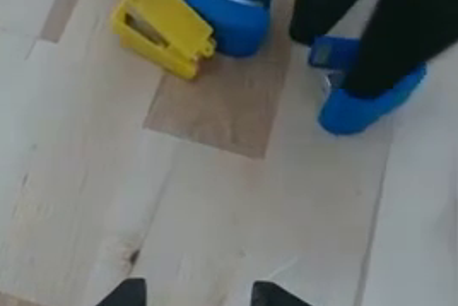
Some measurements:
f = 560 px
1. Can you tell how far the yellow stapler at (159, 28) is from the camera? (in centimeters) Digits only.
20.4
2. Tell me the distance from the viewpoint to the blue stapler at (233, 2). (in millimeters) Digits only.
208
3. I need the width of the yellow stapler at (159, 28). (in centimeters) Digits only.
2.4
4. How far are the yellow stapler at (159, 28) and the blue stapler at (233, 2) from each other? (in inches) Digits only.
1.2
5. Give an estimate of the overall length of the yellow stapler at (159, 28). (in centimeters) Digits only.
3.8
